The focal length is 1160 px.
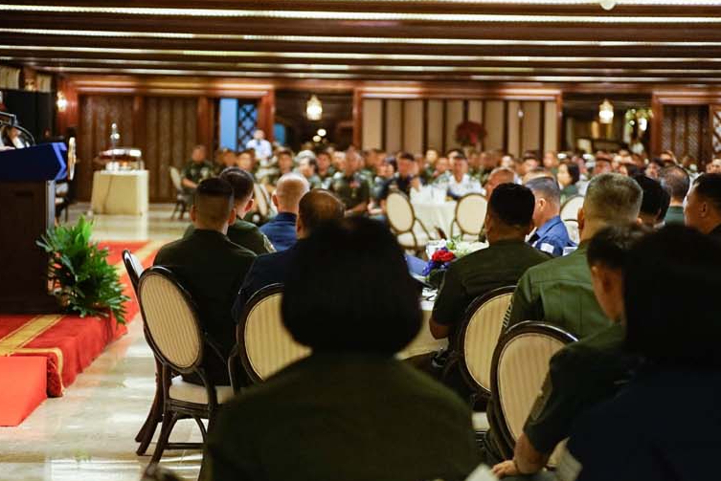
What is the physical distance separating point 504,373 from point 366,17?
9.34 meters

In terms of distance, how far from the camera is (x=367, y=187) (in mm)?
12523

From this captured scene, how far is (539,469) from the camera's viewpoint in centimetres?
300

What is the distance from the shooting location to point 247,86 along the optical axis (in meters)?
23.5

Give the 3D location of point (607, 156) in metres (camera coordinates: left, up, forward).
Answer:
(-4.32, 1.47, 20.24)

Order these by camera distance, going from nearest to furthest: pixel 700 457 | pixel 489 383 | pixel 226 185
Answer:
1. pixel 700 457
2. pixel 489 383
3. pixel 226 185

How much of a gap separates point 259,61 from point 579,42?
6186 millimetres

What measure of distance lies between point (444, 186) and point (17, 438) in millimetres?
9621

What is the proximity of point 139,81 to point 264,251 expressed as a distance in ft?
59.5

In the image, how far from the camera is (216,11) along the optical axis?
37.2 feet

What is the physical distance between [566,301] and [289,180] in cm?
313

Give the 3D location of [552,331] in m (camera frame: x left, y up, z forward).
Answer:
(-0.57, -0.27, 3.46)

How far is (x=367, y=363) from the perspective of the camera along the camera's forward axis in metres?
2.04

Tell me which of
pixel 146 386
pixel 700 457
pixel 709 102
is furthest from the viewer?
pixel 709 102

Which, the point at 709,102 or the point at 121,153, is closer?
the point at 121,153

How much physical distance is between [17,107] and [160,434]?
46.8 feet

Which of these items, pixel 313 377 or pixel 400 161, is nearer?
pixel 313 377

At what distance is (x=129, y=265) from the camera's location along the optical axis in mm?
5618

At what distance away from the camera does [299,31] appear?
43.5 ft

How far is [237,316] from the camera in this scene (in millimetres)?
4695

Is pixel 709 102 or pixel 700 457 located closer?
pixel 700 457

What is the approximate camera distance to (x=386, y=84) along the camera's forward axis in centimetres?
2364

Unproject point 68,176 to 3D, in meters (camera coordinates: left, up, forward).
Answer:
(4.89, 1.07, 19.29)
